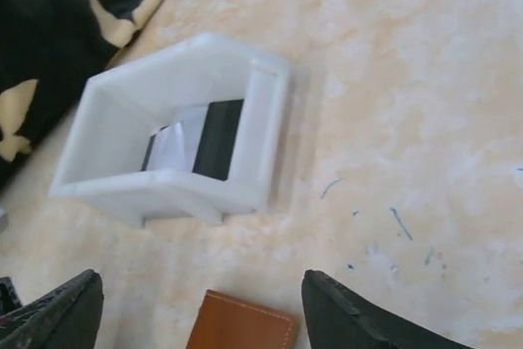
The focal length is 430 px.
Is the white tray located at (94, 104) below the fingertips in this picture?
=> No.
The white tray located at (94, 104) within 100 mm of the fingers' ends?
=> No.
